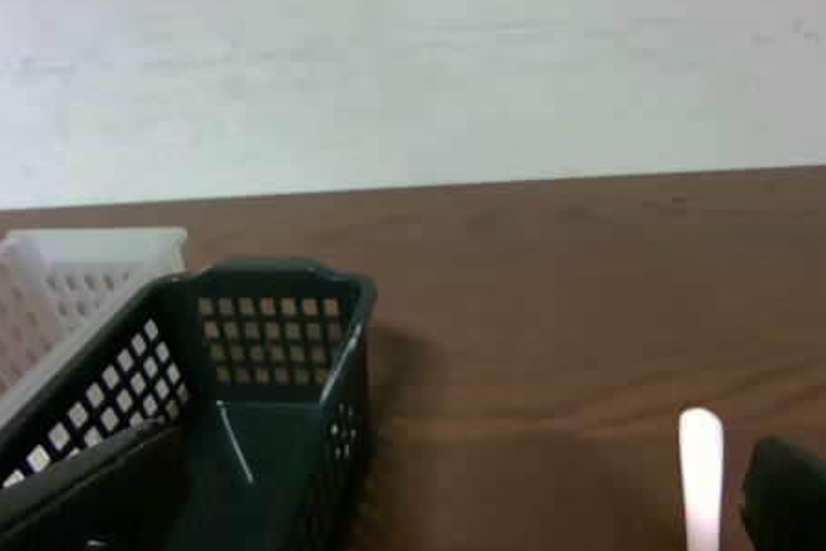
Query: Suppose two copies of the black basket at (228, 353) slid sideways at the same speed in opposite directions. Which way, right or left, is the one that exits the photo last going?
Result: Right.
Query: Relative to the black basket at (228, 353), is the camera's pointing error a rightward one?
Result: Yes.
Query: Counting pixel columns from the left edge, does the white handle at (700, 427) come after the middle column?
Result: Yes.
